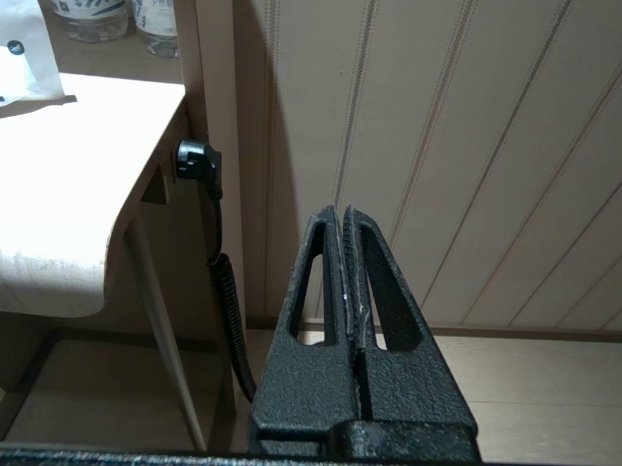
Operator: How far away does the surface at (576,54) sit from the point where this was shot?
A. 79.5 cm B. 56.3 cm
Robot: B.
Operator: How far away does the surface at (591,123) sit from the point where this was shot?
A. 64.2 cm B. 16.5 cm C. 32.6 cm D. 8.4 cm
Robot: A.
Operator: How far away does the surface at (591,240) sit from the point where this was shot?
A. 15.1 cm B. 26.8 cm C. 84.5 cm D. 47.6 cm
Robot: C.
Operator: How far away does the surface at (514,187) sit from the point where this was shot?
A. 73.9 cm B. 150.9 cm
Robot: A.
